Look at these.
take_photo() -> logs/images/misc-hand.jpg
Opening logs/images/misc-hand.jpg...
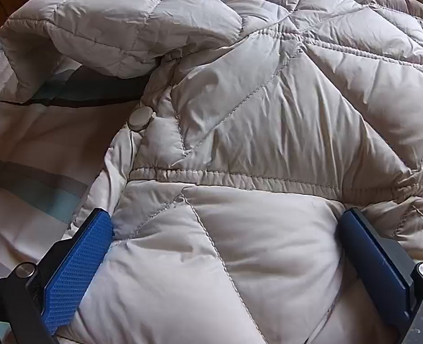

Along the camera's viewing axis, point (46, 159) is 180 millimetres out.
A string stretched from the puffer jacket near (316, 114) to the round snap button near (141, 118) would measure 79 millimetres.
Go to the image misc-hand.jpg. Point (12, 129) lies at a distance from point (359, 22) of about 301 millimetres.
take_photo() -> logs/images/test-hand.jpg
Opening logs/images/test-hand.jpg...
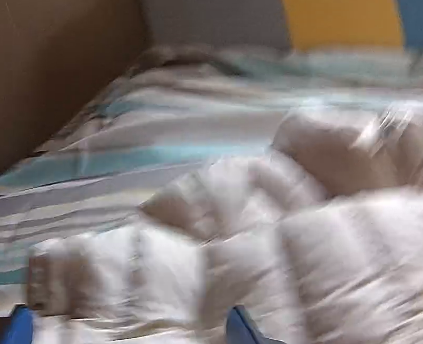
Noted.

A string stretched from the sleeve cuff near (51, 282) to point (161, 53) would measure 766 millimetres.
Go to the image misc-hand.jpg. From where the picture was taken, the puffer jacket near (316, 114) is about 104 millimetres away.
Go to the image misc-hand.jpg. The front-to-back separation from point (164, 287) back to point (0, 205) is 76 millimetres.
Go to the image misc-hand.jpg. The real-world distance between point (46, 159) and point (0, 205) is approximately 53 millimetres.
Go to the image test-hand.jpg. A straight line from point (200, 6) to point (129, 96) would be 373 millimetres long.
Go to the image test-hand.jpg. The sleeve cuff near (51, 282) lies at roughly 145 millimetres from the camera.
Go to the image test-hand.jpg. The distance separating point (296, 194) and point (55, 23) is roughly 1217 millimetres.
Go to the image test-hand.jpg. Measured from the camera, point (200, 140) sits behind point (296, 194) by 244 millimetres.
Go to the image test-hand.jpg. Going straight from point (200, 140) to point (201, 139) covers 1 millimetre.
